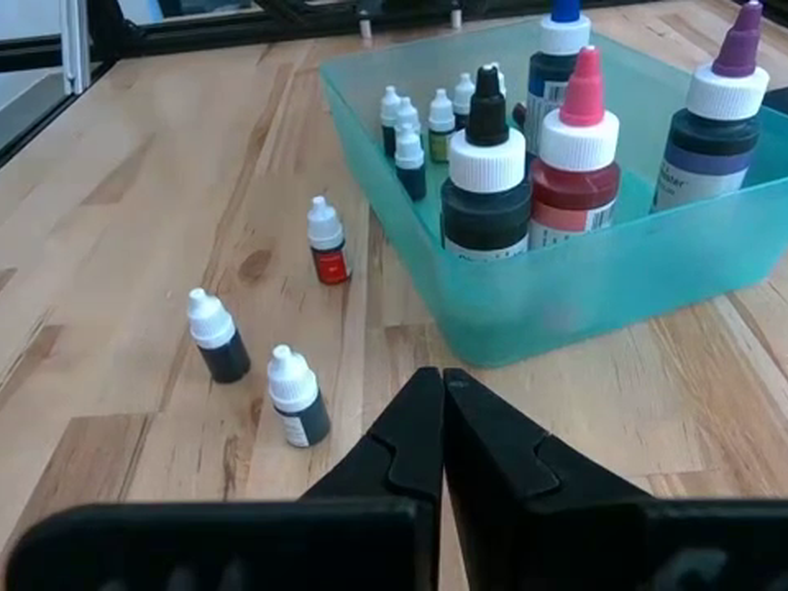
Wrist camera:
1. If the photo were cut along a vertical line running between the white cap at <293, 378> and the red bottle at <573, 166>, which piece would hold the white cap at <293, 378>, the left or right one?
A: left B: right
A
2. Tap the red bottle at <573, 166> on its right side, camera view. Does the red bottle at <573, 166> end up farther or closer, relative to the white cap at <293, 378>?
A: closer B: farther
A
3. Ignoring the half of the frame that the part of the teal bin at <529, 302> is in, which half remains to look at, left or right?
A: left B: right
A
